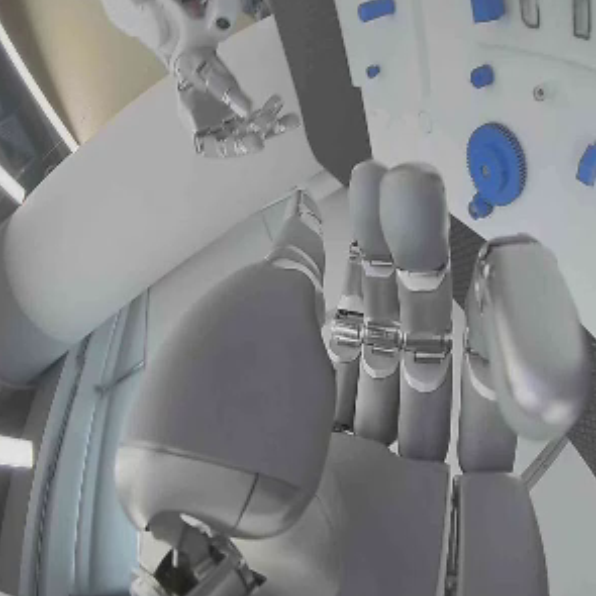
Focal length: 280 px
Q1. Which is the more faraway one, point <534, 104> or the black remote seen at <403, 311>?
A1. I can't spot any black remote.

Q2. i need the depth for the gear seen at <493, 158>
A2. 181 mm

